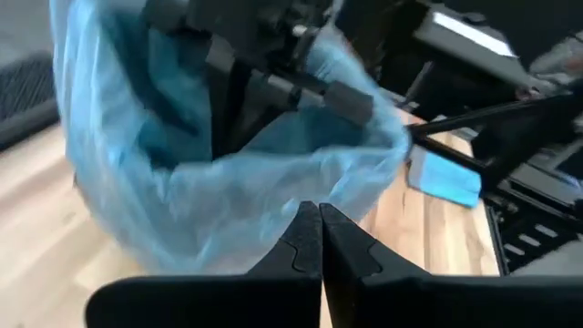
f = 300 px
the camera and point <34, 179> more than 90 cm apart? Format: JSON
=> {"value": false}
Please tell me whether point <544, 286> or point <35, 186> is farther from the camera. Format: JSON
=> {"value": "point <35, 186>"}
Tell me if point <548, 97> is beyond 26 cm from the camera. Format: JSON
=> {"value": true}
Estimate depth: point <74, 291>. (in cm) Format: JSON
=> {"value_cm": 29.0}
What depth does the camera see point <450, 73> at? (in cm) Format: JSON
=> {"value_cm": 88.9}
please estimate depth for point <436, 78>
(in cm) Format: JSON
=> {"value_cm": 91.7}
